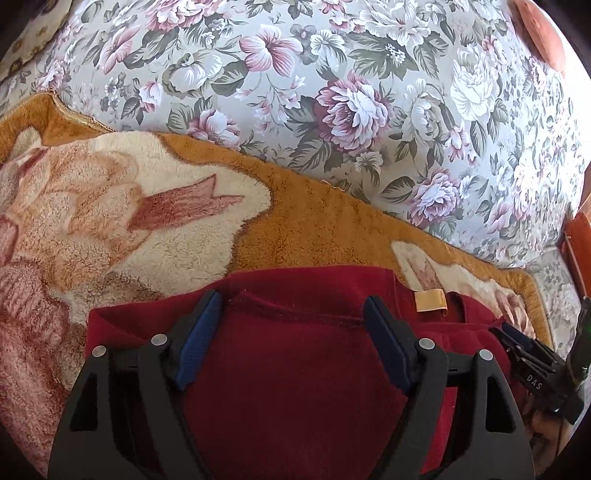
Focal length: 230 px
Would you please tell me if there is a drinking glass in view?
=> No, there isn't.
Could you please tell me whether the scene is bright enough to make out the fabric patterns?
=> Yes, the scene is lit well enough for the fabric patterns to be seen clearly.
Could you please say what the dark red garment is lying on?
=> It is lying on a fuzzy golden-brown blanket with cream and reddish patterns.
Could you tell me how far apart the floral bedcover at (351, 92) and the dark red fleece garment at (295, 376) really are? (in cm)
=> 24.3 cm
